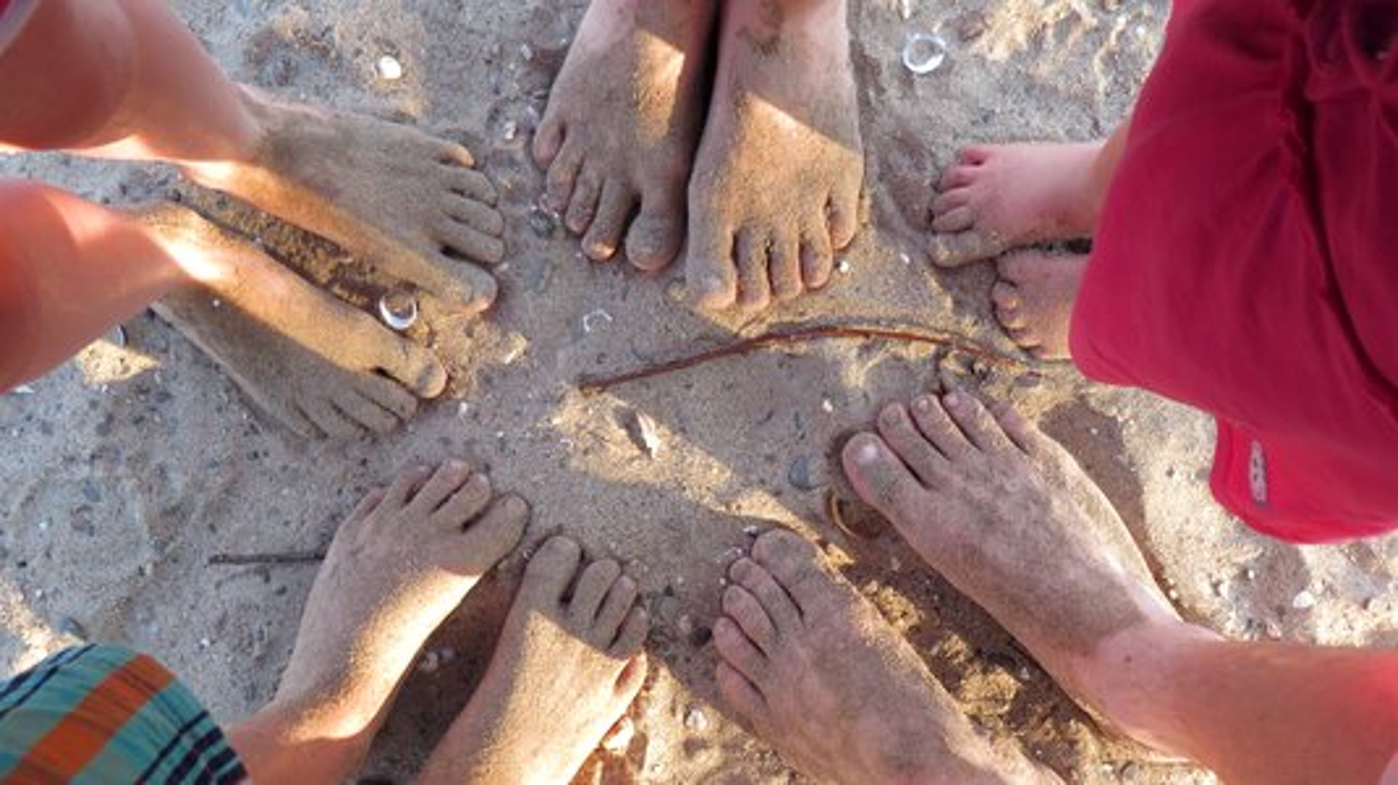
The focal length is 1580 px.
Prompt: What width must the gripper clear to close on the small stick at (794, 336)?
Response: 7 millimetres

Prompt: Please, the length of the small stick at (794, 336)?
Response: 260 millimetres

